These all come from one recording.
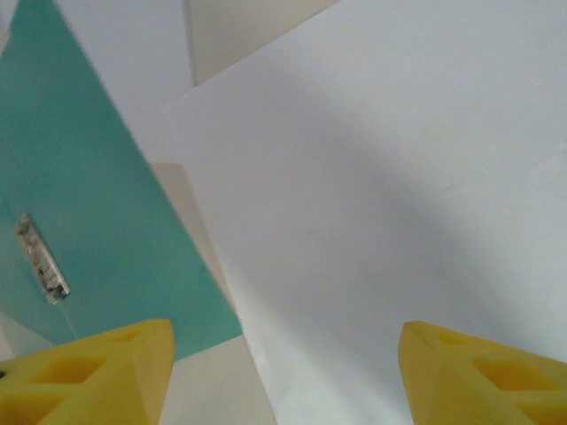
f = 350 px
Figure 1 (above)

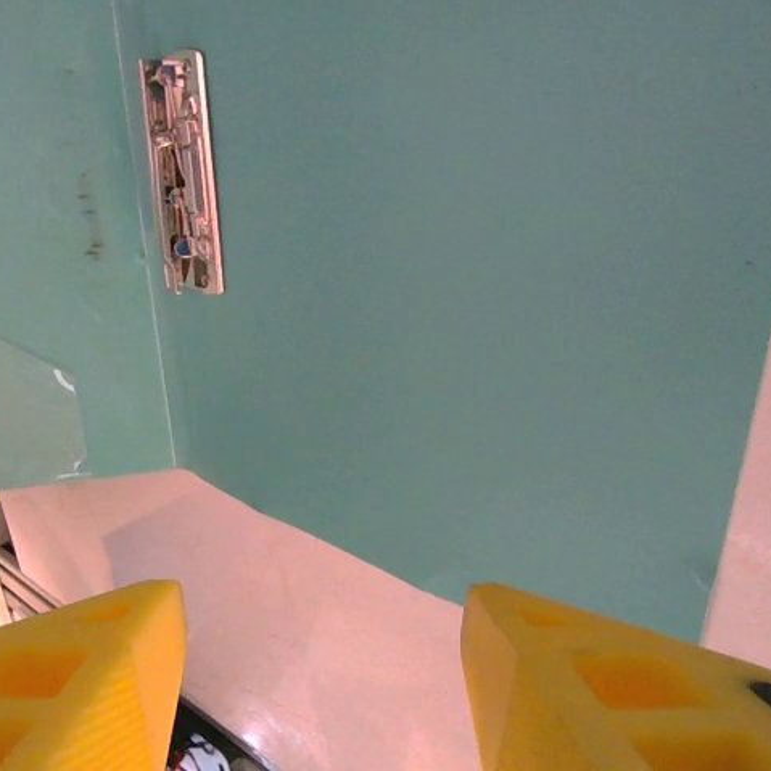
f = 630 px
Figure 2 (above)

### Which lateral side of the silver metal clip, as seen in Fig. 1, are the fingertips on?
Right.

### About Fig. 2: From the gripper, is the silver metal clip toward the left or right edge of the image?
Left.

